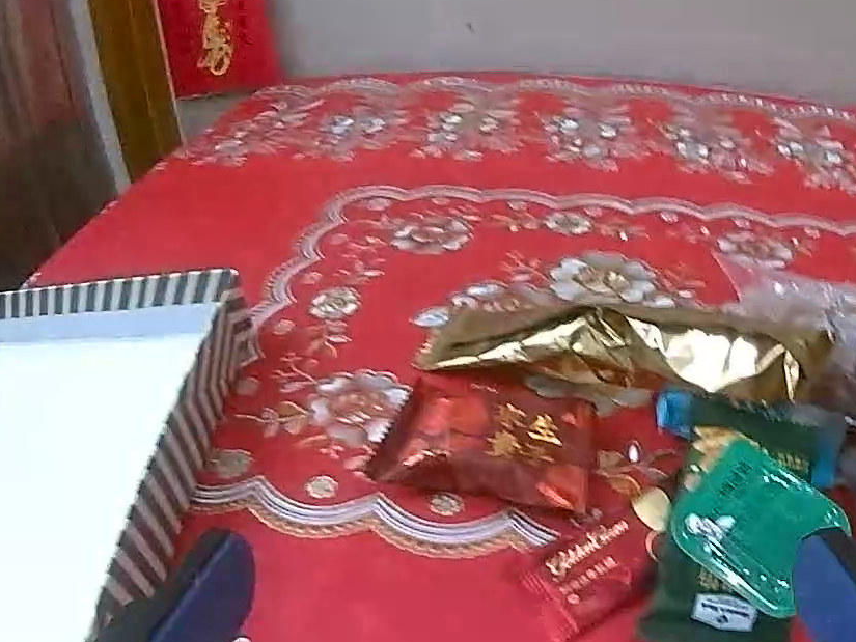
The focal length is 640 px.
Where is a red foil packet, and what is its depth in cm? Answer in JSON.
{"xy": [463, 435], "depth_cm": 23.2}
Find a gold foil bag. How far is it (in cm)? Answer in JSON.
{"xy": [618, 345], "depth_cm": 24.9}
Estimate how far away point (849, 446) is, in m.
0.23
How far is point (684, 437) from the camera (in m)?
0.26
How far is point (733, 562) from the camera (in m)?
0.18
